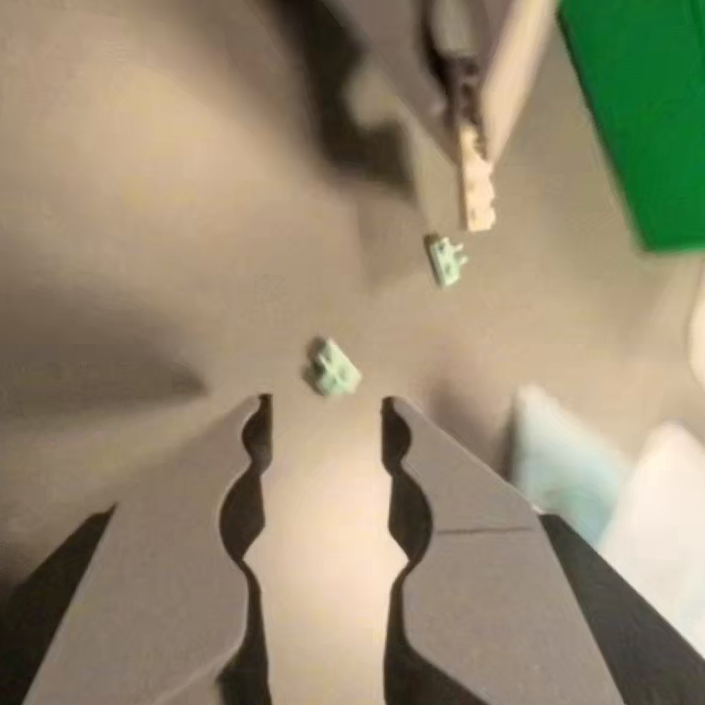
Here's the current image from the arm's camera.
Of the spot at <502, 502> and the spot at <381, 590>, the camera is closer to the spot at <502, 502>.
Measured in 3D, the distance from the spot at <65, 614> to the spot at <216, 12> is 15.4cm.
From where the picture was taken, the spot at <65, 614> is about 7.0cm away.
